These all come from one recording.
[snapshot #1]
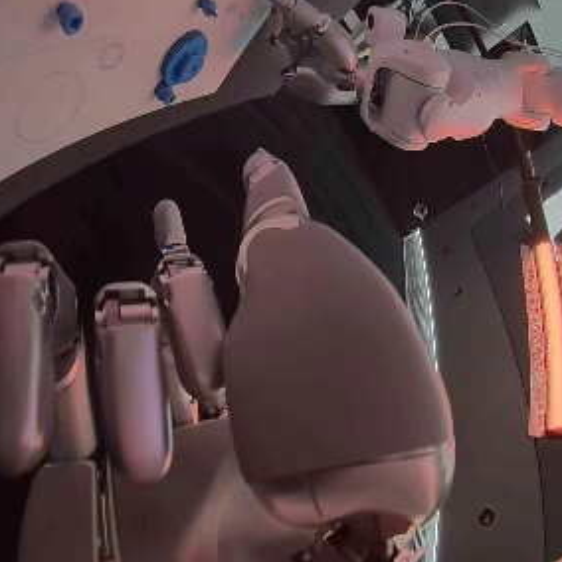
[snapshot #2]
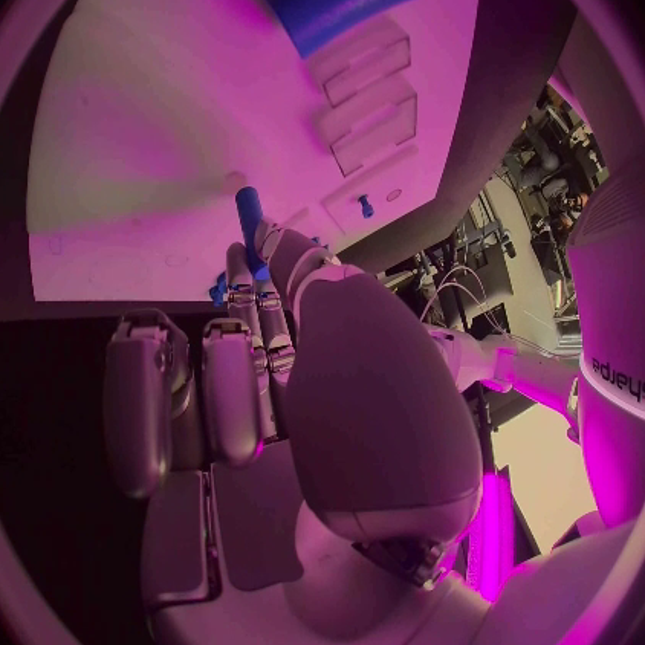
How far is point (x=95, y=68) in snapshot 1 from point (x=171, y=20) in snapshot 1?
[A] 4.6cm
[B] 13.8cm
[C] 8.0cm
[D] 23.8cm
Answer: [C] 8.0cm
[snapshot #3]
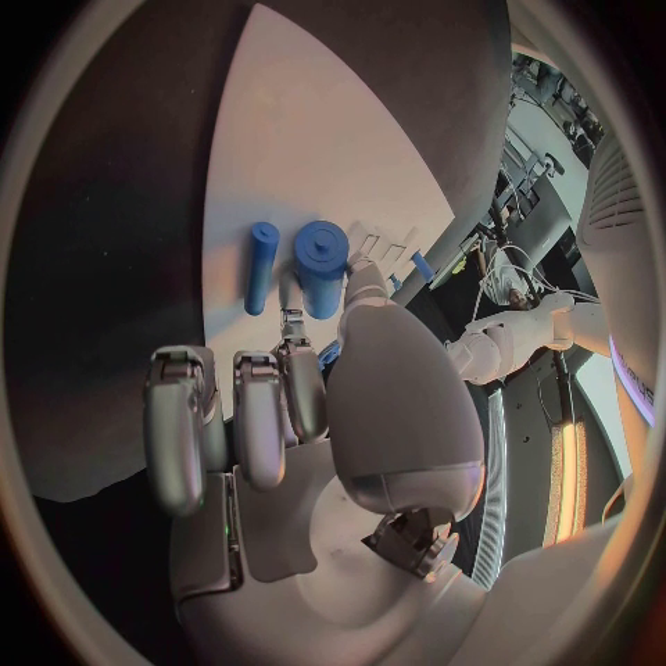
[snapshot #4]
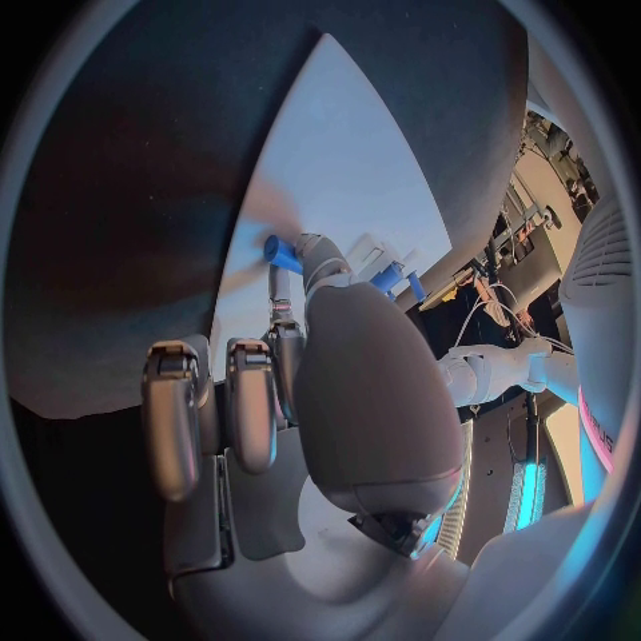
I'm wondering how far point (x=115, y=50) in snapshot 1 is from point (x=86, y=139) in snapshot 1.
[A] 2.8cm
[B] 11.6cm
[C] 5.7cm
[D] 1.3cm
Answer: [B] 11.6cm
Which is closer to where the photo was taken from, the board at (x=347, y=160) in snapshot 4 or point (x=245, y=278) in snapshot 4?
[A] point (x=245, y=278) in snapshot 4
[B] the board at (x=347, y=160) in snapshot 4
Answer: [B] the board at (x=347, y=160) in snapshot 4
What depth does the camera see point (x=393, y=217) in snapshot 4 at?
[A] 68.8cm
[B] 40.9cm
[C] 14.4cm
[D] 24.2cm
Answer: [C] 14.4cm
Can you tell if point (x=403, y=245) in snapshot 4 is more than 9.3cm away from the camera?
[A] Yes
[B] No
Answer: [A] Yes
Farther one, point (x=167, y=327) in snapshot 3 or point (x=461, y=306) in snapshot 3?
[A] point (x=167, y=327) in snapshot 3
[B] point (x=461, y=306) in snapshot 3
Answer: [B] point (x=461, y=306) in snapshot 3
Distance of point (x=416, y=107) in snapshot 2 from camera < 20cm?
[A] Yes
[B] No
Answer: [A] Yes
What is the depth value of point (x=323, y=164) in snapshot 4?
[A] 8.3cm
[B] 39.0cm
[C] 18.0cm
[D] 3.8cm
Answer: [A] 8.3cm
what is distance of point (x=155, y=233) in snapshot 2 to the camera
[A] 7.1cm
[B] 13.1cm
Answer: [B] 13.1cm
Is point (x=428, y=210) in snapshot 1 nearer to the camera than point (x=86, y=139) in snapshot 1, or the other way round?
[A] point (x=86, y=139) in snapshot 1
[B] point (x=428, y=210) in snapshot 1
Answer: [A] point (x=86, y=139) in snapshot 1
